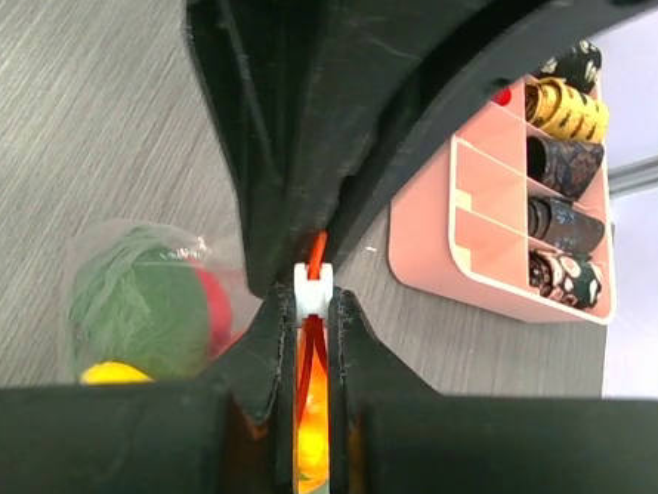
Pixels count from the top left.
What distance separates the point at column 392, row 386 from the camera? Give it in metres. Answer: 0.086 m
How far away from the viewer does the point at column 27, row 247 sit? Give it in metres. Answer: 0.331 m
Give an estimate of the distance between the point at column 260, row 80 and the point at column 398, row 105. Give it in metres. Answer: 0.032 m
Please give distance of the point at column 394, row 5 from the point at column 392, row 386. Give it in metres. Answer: 0.057 m
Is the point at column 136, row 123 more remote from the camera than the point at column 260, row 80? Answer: yes
